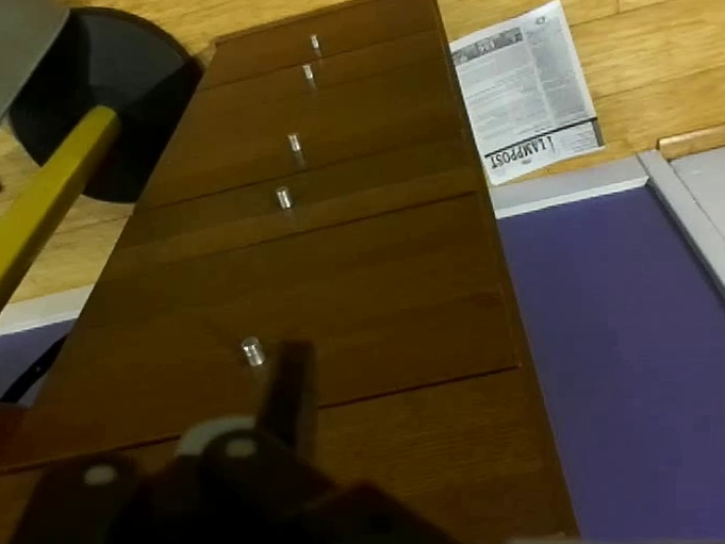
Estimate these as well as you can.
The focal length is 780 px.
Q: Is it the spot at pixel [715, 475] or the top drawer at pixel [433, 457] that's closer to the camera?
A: The top drawer at pixel [433, 457]
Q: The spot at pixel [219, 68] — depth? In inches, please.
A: Approximately 43.3 inches
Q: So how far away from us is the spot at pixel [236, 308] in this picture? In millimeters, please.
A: Approximately 589 millimeters
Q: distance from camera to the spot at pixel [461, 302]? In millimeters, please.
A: Approximately 525 millimeters
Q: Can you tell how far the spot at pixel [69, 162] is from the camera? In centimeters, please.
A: Approximately 110.5 centimeters
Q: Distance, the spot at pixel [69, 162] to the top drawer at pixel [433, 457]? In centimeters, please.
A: Approximately 86.0 centimeters
